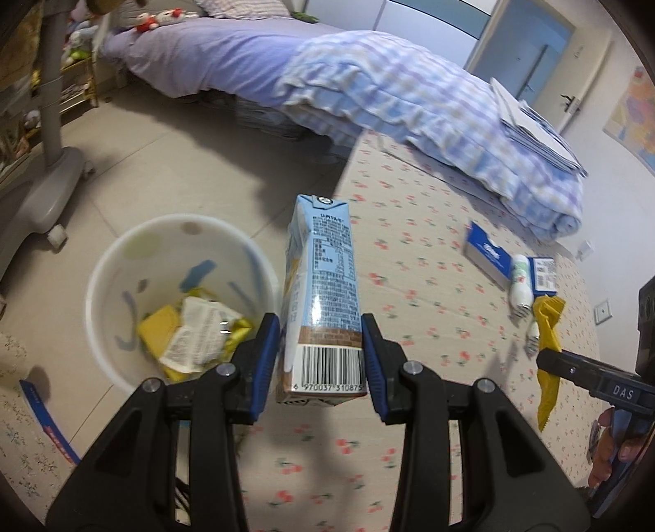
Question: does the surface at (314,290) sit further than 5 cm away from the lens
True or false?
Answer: True

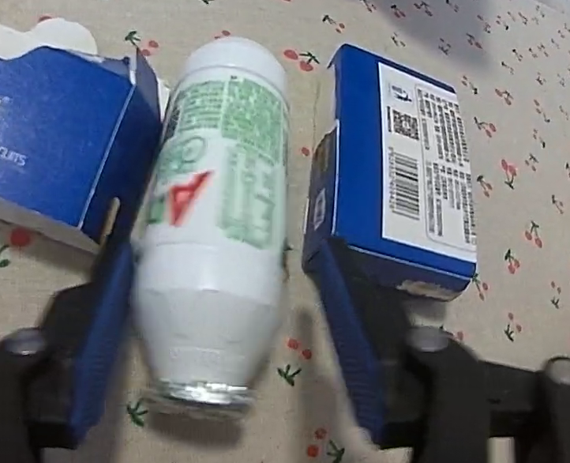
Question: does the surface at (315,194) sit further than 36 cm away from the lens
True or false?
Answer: False

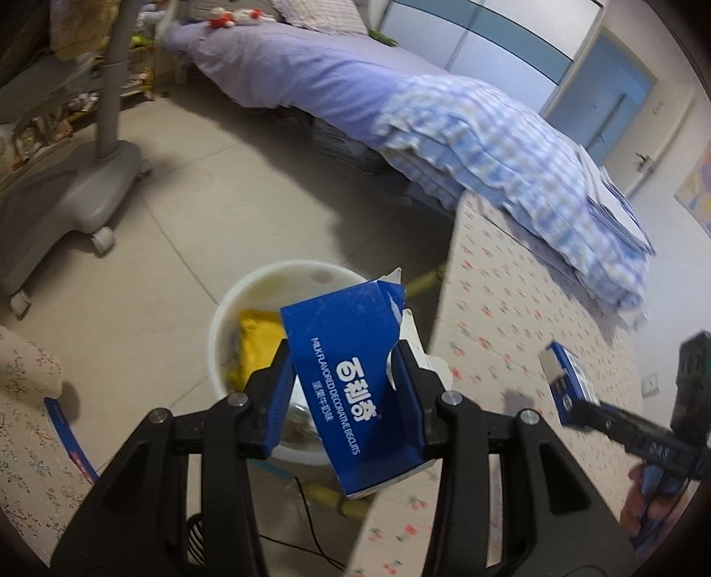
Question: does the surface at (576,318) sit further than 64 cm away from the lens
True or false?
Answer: False

